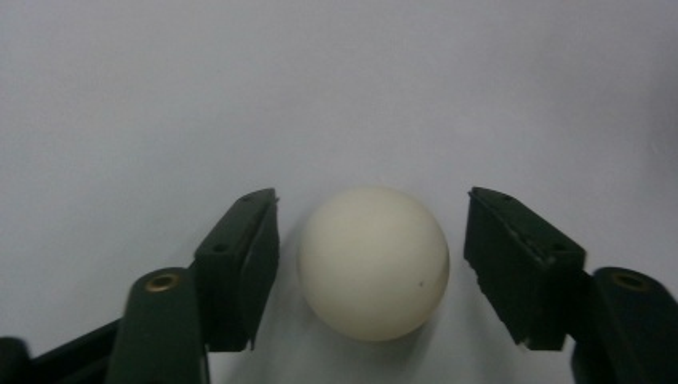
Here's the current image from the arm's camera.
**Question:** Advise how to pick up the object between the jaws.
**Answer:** Close both jaws gently around its sides.

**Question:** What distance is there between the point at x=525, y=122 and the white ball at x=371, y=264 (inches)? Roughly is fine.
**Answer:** 5

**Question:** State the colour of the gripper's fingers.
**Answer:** The gripper's fingers are a dark, nearly black colour.

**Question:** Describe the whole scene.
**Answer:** A smooth, off-white ball with a tiny dark speck rests on a plain, pale surface. Two dark gripper fingers are open on either side of it. Nothing else is clearly visible on the surface.

